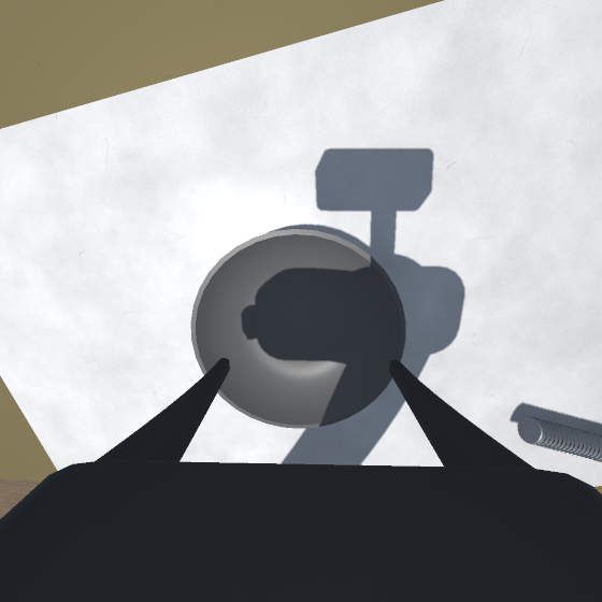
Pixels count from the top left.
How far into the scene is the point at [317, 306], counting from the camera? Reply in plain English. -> 18.6 cm from the camera.
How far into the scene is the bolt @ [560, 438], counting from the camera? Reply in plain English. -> 18.5 cm from the camera.
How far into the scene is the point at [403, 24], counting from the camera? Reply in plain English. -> 14.4 cm from the camera.
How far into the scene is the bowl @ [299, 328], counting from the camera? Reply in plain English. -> 19.1 cm from the camera.
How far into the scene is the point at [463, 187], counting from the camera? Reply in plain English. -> 16.6 cm from the camera.
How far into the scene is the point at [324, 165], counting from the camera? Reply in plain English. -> 16.4 cm from the camera.
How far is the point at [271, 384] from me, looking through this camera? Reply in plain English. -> The depth is 19.7 cm.
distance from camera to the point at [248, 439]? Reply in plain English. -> Estimated at 22.5 cm.
